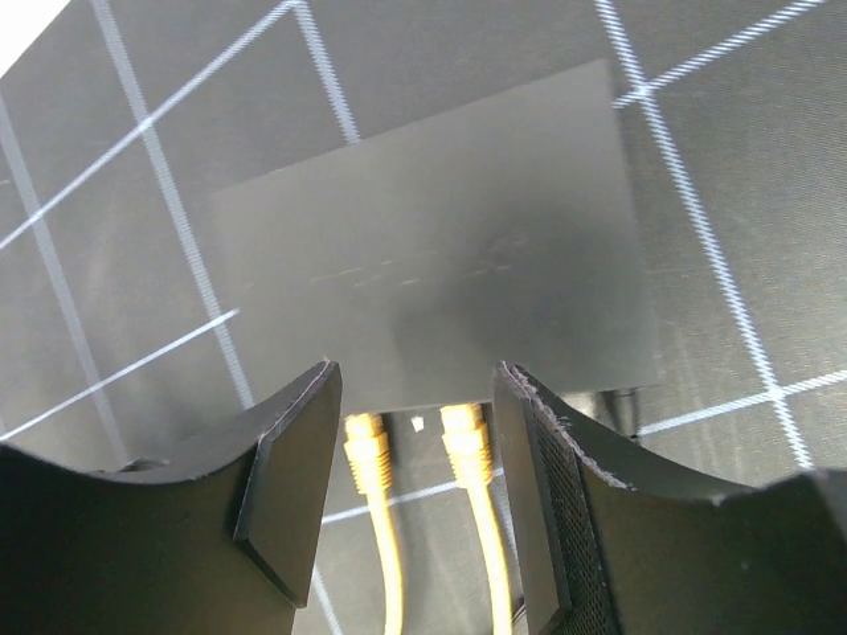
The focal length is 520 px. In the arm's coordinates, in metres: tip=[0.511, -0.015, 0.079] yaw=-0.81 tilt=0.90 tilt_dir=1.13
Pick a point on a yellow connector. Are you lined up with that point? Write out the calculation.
Yellow connector: pixel (466, 433)
Where the gripper would land if it went straight down: (457, 364)
Offset right in the image ≈ 0.000 m
Offset up in the image ≈ -0.026 m
Image right, in the arm's axes = (cos(yaw), sin(yaw)) = (cos(-0.81), sin(-0.81)) = (0.689, -0.724)
Image up, in the arm's axes = (-sin(yaw), cos(yaw)) = (0.724, 0.689)
Move = offset right × image right + offset up × image up = 0.000 × (0.689, -0.724) + (-0.026) × (0.724, 0.689) = (-0.019, -0.018) m
Goal = tip + move = (0.511, -0.015) + (-0.019, -0.018) = (0.492, -0.033) m
Length of the move = √((-0.019)² + (-0.018)²) = 0.026 m
Lined up (within 0.02 m)? 0.026 ≥ 0.02, so no
